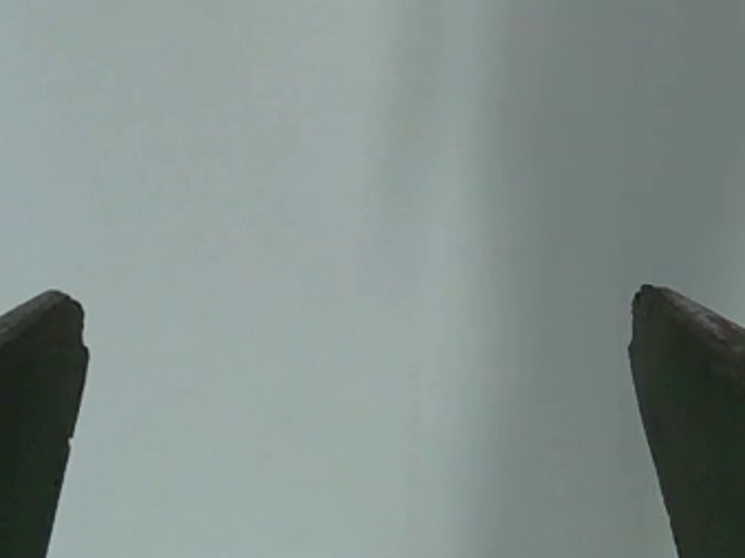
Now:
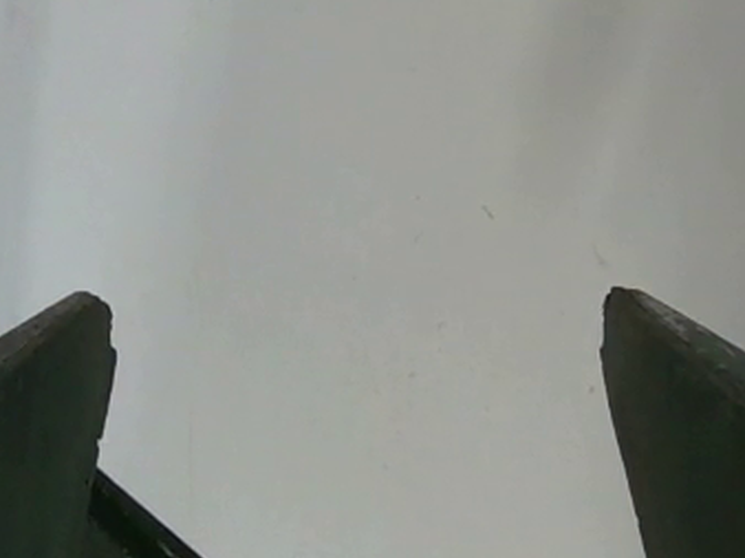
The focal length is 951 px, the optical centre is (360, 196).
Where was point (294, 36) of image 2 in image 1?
out of view
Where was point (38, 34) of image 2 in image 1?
out of view
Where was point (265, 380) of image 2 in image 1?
out of view
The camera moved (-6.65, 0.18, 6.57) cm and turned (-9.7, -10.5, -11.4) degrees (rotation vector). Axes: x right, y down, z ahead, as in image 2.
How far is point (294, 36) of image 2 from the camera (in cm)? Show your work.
Match in image 1: out of view, so can't triangulate
Depth ≈ 47.0 cm
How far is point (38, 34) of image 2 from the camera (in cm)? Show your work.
Match in image 1: out of view, so can't triangulate
Depth ≈ 60.4 cm
